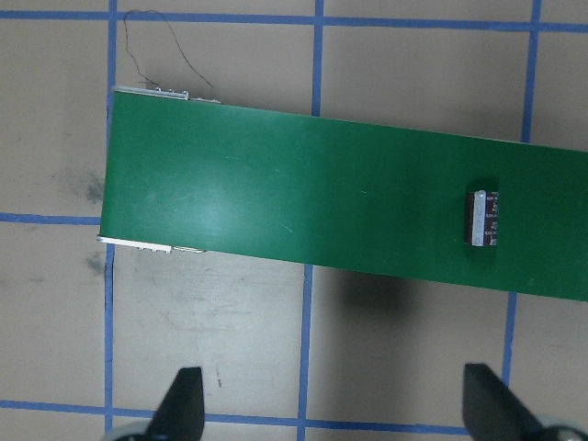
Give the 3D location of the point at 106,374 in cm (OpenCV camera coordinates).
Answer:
(-23.8, 19.2, 52.5)

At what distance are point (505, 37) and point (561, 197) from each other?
0.197m

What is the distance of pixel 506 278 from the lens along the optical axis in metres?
0.431

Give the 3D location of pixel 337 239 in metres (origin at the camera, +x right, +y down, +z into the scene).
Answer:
(0.040, 0.020, 0.434)

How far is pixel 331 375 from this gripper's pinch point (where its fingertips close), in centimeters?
37.9

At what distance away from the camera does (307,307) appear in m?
0.511

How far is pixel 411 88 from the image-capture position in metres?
0.491

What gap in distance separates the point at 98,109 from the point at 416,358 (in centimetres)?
48.2

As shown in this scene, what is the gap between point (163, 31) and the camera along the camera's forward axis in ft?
1.627

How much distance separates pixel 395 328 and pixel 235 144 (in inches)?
11.21

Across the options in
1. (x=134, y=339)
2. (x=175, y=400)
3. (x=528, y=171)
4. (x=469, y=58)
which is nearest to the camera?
(x=175, y=400)

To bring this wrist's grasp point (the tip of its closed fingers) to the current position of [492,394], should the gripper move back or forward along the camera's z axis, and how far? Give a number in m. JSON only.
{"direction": "back", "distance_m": 0.037}

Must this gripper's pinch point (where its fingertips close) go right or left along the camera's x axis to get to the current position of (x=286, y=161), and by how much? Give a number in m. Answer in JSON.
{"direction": "left", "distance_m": 0.024}

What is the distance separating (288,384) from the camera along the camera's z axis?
51.8cm

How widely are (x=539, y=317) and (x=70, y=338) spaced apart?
569mm

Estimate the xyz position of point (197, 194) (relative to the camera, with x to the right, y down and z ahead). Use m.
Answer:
(-0.103, -0.026, 0.433)

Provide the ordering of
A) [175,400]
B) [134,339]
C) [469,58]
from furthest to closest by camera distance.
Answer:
[134,339], [469,58], [175,400]

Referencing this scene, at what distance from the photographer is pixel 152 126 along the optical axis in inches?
16.90

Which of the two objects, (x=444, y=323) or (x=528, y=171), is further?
(x=444, y=323)

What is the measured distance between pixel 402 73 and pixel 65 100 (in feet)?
1.309

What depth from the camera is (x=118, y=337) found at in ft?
1.711

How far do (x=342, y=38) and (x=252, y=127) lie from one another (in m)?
0.163

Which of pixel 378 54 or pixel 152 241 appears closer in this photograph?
pixel 152 241

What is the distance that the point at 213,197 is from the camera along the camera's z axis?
0.433m

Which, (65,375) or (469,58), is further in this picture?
(65,375)

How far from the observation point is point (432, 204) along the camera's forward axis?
430mm

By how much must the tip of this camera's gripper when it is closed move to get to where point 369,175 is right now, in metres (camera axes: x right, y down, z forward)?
(0.061, -0.103, 0.269)
